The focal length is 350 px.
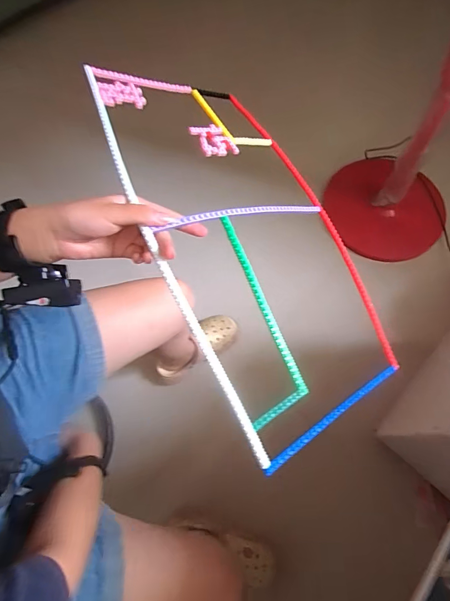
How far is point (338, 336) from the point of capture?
1141 millimetres

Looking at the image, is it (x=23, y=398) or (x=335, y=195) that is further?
(x=335, y=195)

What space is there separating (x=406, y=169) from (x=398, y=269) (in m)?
0.310

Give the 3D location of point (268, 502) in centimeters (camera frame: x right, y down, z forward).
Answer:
(13.2, 58.8, 100.8)

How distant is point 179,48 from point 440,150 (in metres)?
1.403

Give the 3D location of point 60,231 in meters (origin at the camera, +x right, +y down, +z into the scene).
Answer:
(-0.151, -0.065, 0.335)

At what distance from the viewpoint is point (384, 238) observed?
3.742 feet

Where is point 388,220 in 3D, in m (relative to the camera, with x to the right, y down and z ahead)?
(0.563, -0.272, 1.139)

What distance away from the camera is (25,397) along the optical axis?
490 mm

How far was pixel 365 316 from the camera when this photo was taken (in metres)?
1.102

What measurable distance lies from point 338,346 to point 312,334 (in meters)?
0.094

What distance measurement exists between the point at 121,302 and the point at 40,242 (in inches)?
8.54

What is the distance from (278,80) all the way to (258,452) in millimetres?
2258

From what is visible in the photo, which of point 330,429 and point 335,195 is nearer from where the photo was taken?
point 330,429

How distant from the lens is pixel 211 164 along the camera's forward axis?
1.339 meters

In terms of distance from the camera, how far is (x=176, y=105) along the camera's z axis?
121.2 cm

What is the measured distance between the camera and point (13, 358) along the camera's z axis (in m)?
0.446

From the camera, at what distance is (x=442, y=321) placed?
92.8 centimetres

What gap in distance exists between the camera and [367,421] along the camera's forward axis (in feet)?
3.288

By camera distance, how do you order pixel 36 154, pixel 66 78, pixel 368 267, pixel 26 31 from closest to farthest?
1. pixel 368 267
2. pixel 26 31
3. pixel 66 78
4. pixel 36 154

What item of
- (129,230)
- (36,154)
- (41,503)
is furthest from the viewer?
(36,154)

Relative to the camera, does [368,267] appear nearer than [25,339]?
No

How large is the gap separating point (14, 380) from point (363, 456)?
910mm
